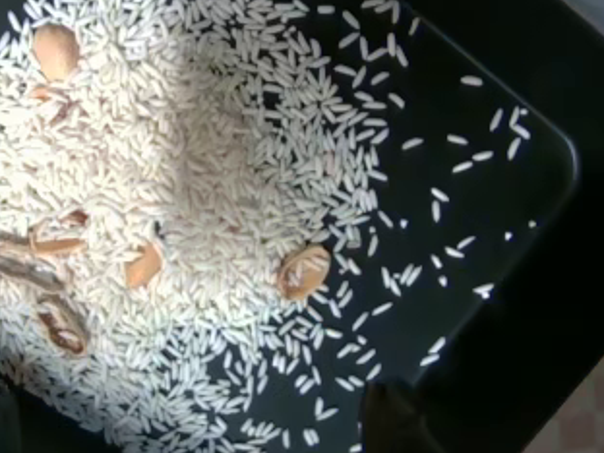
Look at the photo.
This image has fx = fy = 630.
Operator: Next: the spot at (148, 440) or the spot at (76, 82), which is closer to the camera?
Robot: The spot at (76, 82).
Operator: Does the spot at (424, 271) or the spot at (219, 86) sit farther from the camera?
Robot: The spot at (424, 271).
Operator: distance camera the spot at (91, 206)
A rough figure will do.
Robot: 18 cm.
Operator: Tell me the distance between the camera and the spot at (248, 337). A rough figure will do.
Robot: 20 cm.
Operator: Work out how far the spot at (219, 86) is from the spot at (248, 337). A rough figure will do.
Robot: 8 cm.
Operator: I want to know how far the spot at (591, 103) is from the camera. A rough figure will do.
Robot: 19 cm.
